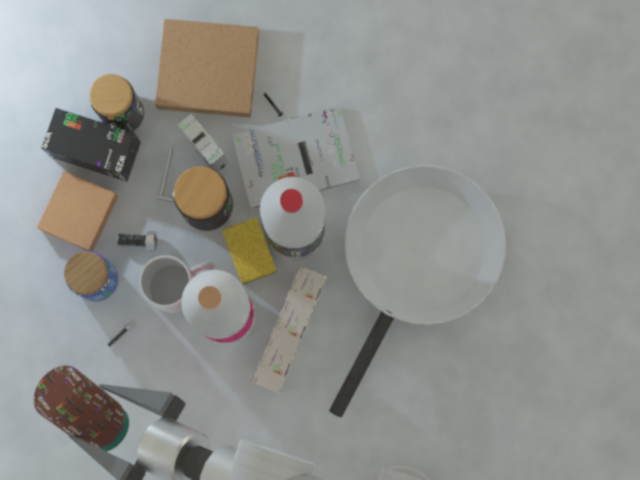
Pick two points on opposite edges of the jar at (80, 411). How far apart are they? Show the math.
Real span ≈ 7.1 cm
Edge pixels: (64, 432), (99, 387)
Apparent span = √((99 - 64)² + (432 - 387)²) = 57 px
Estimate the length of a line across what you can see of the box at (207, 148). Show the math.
Real span ≈ 9.5 cm
Edge pixels: (183, 120), (222, 167)
Apparent span = √((222 - 183)² + (167 - 120)²) = 61 px
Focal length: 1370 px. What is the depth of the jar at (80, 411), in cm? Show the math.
Distance = focal length · real span / apparent span = 1370 · 7.1 / 57 = 170.6 cm
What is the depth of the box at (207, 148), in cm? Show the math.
Distance = focal length · real span / apparent span = 1370 · 9.5 / 61 = 213.4 cm
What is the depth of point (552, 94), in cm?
211.9
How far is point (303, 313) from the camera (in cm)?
203.8
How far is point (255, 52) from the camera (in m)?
2.096
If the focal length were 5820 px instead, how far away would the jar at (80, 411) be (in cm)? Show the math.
Distance = focal length · real span / apparent span = 5820 · 7.1 / 57 = 724.9 cm
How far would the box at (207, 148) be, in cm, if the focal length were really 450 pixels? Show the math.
Distance = focal length · real span / apparent span = 450 · 9.5 / 61 = 70.1 cm
